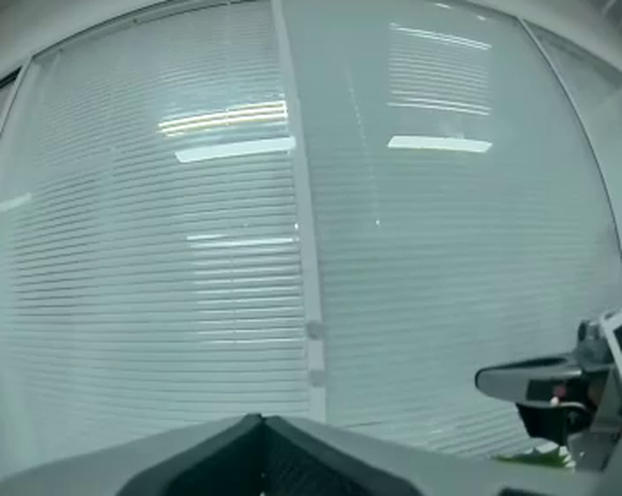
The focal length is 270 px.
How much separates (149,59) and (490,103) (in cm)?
108.1

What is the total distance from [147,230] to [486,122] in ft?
3.190

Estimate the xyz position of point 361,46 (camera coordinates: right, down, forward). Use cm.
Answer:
(17.0, -62.2, 74.5)

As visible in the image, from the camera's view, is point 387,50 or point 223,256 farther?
point 387,50

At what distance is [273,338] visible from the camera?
0.521 m

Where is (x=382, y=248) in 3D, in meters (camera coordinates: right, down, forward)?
(0.157, -0.001, 0.588)

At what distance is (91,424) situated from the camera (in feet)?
1.381

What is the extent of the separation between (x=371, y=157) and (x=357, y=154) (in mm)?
35

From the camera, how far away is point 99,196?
0.567 metres

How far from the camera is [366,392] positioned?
507mm

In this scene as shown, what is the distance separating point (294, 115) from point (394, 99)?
28.4 cm

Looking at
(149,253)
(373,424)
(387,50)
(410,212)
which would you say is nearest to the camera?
(373,424)

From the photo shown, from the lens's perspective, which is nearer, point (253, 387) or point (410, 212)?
point (253, 387)

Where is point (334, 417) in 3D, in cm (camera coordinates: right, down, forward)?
(5.9, 34.9, 48.8)

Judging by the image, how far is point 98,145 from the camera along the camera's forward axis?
23.76 inches

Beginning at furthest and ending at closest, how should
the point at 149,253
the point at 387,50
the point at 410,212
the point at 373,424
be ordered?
1. the point at 387,50
2. the point at 410,212
3. the point at 149,253
4. the point at 373,424

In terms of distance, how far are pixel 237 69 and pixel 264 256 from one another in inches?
22.33

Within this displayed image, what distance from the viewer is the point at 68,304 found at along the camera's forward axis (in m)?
0.490

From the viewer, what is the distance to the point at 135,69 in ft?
2.241

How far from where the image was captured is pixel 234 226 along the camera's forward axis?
0.574 meters

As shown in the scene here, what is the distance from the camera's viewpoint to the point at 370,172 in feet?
2.073

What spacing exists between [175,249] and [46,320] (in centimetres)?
42.0

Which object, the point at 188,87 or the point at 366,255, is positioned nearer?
the point at 366,255
